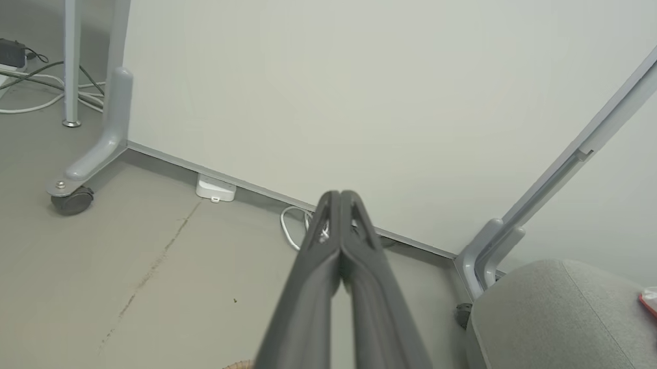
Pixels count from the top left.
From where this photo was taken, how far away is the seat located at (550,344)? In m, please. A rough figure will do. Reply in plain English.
Looks like 0.49 m.

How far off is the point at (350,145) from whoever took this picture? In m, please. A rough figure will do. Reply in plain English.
Maybe 0.74 m.

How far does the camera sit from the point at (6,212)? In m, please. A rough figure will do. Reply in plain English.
I'd say 0.60 m.

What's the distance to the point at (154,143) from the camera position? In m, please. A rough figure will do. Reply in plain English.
It's 0.76 m away.

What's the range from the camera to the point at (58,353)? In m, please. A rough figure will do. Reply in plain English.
0.47 m.

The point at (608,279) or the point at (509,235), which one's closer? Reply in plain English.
It's the point at (608,279).

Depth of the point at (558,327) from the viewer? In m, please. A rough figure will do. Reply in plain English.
That's 0.49 m.

